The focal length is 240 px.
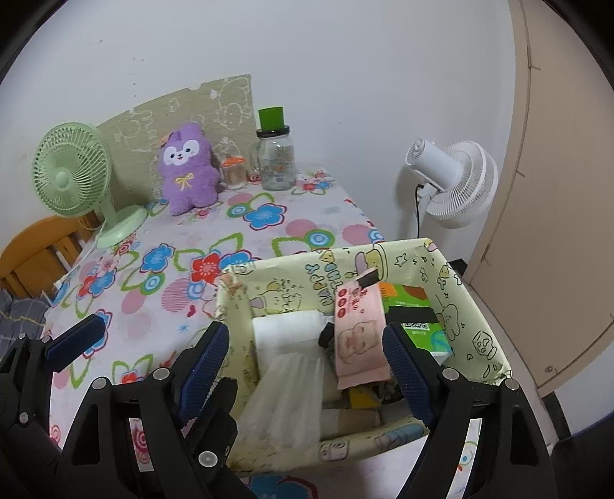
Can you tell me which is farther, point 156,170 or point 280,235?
point 156,170

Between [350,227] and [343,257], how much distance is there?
205 millimetres

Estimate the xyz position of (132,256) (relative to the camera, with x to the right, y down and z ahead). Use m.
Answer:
(-0.344, -0.012, 0.381)

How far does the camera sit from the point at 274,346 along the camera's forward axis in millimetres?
193

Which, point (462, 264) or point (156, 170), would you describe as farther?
point (462, 264)

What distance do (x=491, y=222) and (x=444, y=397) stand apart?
48.17 inches

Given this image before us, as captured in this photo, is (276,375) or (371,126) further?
(371,126)

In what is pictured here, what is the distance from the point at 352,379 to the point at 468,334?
97 millimetres

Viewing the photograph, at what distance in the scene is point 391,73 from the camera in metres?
0.48

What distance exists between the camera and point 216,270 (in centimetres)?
33.5

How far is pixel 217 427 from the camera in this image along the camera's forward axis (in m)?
0.07

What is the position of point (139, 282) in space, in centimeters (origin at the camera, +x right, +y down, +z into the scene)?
(-27.8, 3.2, 32.6)

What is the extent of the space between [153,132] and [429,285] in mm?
668

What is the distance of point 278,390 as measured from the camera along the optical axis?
0.493ft

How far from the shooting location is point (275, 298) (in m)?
0.22

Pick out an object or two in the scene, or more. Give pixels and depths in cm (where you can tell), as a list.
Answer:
- pink tissue pack (360, 338): 15.2 cm
- door (556, 191)
- white paper roll (284, 329): 20.3 cm
- clear plastic bag (284, 388)
- yellow cartoon-print box (307, 264): 19.7 cm
- green pack (418, 326): 15.2 cm

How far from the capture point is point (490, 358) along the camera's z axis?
4.73 inches

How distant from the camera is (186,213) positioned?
482 mm
